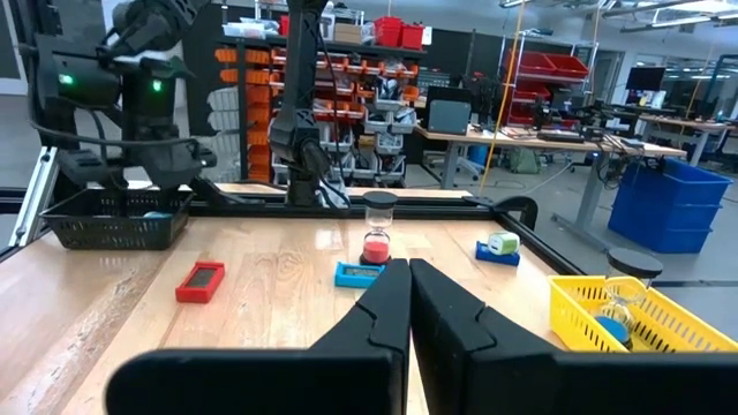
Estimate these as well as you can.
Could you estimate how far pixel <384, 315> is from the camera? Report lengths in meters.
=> 0.070 m from the camera.
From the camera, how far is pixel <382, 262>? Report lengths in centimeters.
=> Pixel <382, 262> sits about 50.8 cm away.
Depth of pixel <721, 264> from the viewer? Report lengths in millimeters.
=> That's 2474 mm.
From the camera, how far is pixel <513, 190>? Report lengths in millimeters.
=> Close to 3325 mm.
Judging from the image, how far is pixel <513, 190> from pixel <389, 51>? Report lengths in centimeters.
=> About 191.6 cm apart.
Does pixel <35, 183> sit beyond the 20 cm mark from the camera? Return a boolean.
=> True
